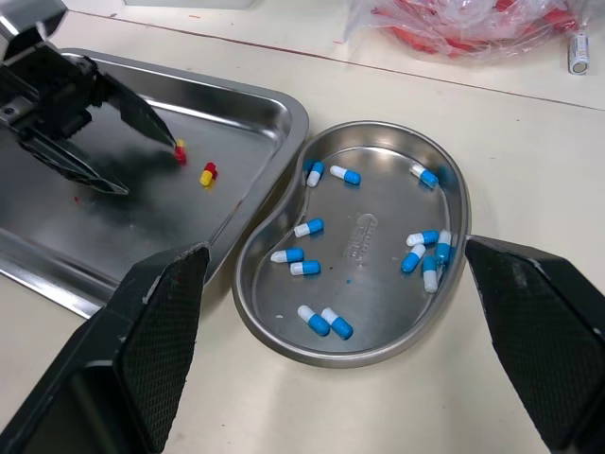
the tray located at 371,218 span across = 11 cm
